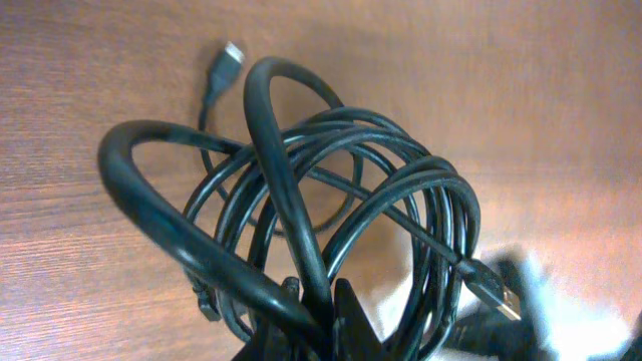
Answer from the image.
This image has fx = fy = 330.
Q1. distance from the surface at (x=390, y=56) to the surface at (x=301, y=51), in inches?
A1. The estimated distance from the surface at (x=301, y=51) to the surface at (x=390, y=56) is 3.7 inches.

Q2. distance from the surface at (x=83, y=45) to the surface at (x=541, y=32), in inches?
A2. The estimated distance from the surface at (x=541, y=32) to the surface at (x=83, y=45) is 19.1 inches.

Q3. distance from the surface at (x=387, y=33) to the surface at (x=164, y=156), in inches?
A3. The estimated distance from the surface at (x=164, y=156) to the surface at (x=387, y=33) is 9.4 inches.

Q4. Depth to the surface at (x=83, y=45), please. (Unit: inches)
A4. The surface at (x=83, y=45) appears at a camera distance of 9.2 inches.

